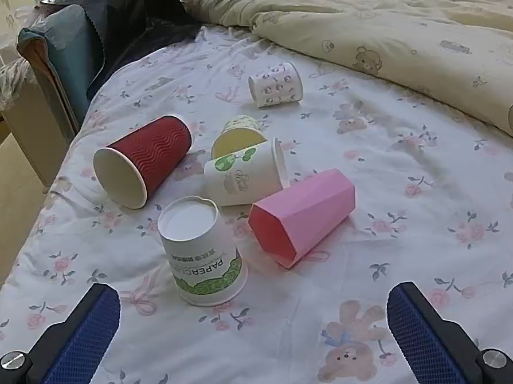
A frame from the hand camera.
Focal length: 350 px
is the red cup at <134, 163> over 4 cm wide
yes
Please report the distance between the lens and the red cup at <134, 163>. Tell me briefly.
The camera is separated from the red cup at <134, 163> by 38.0 cm.
